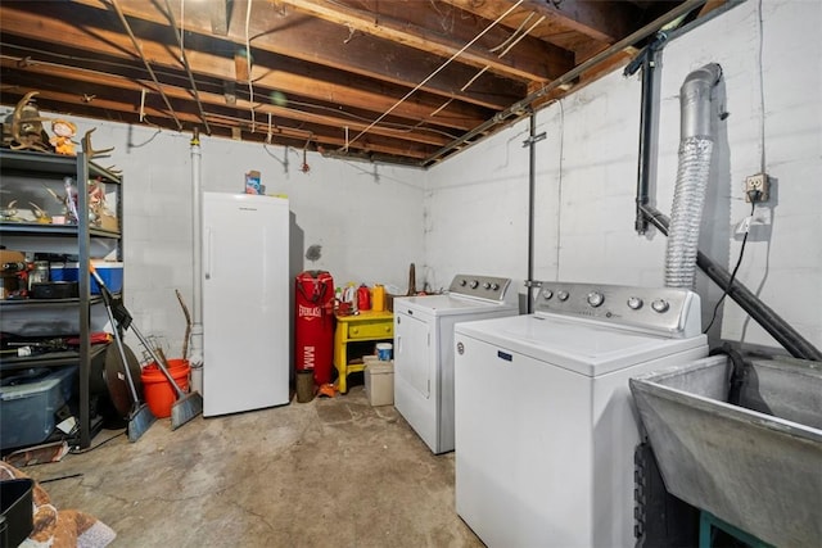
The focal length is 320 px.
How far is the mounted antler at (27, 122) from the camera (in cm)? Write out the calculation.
Edges: (31, 91), (31, 150)
True span ≈ 38.5 cm
Span in pixels = 150 - 91 = 59 px
Distance = focal length * true span / span in pixels = 320 * 38.5 / 59 = 208.8 cm
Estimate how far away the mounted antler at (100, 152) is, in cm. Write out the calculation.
Edges: (86, 131), (108, 155)
True span ≈ 23.7 cm
Span in pixels = sqrt((108 - 86)^2 + (155 - 131)^2) = 33 px
Distance = focal length * true span / span in pixels = 320 * 23.7 / 33 = 229.8 cm
